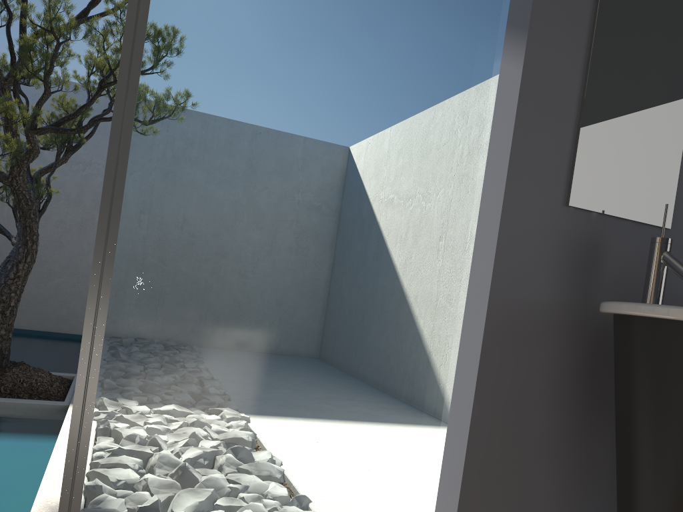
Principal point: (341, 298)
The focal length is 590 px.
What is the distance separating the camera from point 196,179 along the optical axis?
130 centimetres

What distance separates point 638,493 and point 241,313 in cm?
91

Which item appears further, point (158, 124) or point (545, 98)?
point (545, 98)

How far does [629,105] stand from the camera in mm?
1542

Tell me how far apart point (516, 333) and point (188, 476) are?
858mm

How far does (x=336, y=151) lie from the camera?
1405 mm

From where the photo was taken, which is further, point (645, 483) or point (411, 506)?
point (411, 506)

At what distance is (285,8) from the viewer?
134cm

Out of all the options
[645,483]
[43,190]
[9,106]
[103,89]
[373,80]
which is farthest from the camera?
[43,190]

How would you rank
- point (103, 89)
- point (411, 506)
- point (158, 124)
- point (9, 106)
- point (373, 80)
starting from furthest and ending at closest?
point (103, 89) → point (9, 106) → point (411, 506) → point (373, 80) → point (158, 124)

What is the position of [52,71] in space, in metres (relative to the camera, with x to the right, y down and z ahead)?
(-1.45, -1.14, 2.95)

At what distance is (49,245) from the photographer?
647 centimetres

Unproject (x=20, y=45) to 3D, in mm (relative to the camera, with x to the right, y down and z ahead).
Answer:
(-1731, -1365, 3180)

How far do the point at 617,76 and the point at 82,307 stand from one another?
630 cm

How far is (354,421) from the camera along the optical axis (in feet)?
4.81

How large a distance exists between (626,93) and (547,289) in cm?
56

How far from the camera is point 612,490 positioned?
1.62 m

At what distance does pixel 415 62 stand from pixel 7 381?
3344 millimetres

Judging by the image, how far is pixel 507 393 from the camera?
1.48 meters

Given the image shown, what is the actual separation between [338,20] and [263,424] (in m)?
0.97

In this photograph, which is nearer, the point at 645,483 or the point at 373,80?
the point at 645,483

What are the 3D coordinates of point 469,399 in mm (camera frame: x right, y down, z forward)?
(318, 249, 1462)

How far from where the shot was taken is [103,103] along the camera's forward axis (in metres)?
6.57
